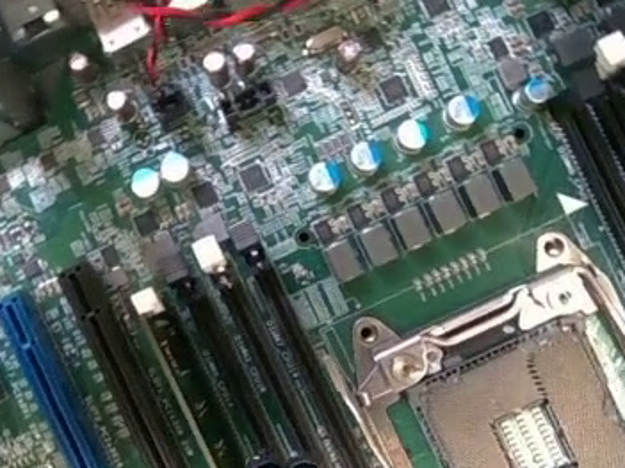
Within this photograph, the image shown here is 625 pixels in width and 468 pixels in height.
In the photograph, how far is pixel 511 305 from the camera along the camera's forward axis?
19.9 centimetres

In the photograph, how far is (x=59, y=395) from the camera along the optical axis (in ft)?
0.610

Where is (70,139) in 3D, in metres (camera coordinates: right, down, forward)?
(-0.071, -0.028, 0.201)

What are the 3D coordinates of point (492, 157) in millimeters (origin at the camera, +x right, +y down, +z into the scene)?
(49, -21, 203)

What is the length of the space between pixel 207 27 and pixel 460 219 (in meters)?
0.090

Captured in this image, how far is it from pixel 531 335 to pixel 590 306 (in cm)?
1.9

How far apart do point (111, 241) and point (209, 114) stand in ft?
0.152

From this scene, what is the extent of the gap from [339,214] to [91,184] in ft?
0.237

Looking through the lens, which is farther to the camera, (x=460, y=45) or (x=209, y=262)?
(x=460, y=45)

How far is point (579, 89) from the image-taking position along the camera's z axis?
186 mm

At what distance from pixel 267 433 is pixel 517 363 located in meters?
0.072

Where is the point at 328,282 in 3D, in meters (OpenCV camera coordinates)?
(0.004, 0.014, 0.201)

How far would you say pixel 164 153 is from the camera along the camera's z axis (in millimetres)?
201

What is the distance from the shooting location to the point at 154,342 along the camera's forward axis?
18.1 centimetres

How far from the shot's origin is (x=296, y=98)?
20.4 cm

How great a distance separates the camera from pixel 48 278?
0.199 metres

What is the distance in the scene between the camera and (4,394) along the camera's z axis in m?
0.196

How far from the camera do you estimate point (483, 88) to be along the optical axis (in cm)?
20.6

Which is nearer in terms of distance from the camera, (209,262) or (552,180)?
(209,262)

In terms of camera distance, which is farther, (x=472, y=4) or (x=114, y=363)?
(x=472, y=4)

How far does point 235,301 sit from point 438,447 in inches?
2.74
